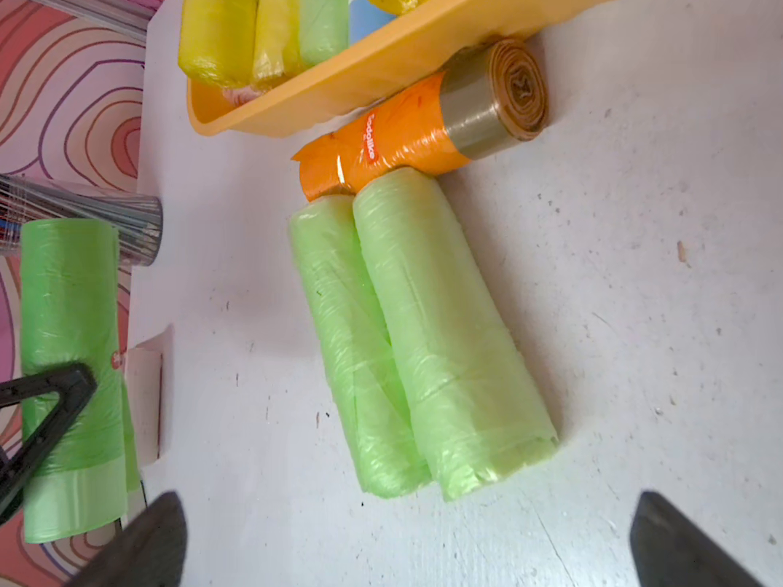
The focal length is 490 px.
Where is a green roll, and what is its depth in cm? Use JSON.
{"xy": [482, 424], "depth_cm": 18.9}
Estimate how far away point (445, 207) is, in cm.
24.5
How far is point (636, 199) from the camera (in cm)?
19.8
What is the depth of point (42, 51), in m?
0.684
